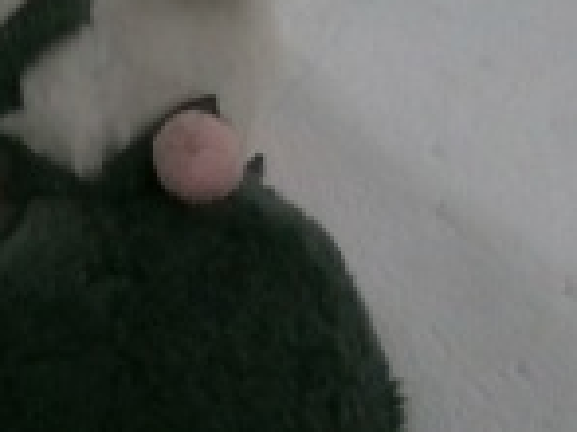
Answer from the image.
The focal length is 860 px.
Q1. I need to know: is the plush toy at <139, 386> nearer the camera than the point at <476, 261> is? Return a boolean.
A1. true

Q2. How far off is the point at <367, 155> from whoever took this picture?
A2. 15.7 cm

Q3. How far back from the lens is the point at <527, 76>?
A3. 17.0 cm

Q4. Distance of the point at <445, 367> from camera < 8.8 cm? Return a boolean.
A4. false

